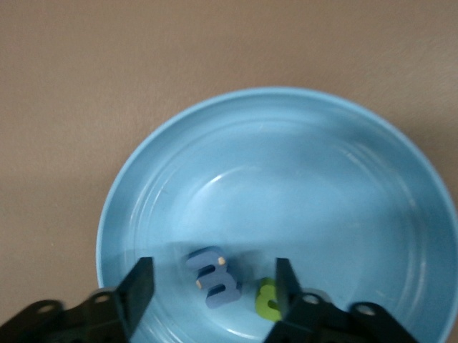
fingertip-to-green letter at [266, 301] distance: 3.6 cm
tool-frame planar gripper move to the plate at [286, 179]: 4.4 cm right and 5.9 cm up
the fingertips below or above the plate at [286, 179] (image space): below
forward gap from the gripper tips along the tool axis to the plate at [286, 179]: 0.8 cm
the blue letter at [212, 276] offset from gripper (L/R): 0.1 cm left
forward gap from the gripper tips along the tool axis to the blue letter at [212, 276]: 0.6 cm
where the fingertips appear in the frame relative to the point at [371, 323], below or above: above
